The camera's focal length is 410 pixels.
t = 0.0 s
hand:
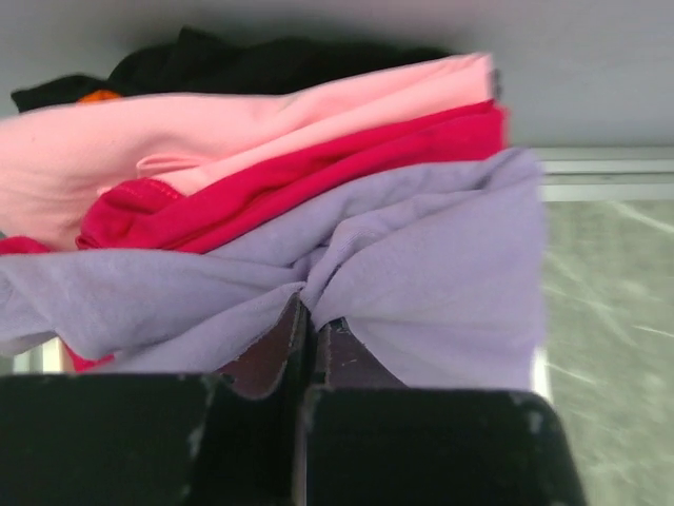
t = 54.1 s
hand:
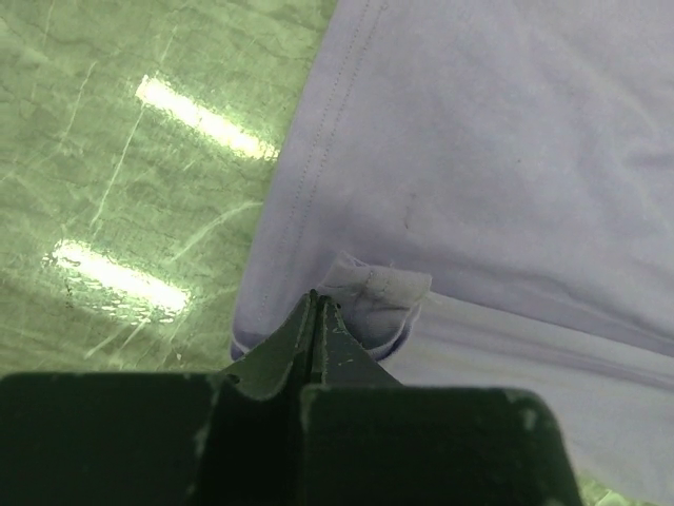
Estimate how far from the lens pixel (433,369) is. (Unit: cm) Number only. 21.2
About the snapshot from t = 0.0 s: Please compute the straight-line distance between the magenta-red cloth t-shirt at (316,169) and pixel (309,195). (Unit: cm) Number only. 1.2
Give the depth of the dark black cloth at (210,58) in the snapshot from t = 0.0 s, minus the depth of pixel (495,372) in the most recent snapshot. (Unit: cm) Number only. -5.3
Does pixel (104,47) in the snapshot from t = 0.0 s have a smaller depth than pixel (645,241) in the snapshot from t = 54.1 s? Yes
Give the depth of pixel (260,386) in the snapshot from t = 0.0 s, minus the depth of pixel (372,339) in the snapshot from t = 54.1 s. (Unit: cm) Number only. -11.3
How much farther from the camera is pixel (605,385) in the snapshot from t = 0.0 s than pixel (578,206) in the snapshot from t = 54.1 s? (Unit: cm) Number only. 7.5
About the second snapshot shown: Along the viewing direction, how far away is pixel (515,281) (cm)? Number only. 21.3
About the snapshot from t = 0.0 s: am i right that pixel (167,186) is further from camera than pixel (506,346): Yes
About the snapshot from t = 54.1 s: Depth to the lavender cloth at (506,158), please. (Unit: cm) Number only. 20.4
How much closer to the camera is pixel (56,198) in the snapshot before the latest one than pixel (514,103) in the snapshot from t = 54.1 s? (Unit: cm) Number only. 4.2
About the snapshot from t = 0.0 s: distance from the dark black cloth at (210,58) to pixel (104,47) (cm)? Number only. 6.2
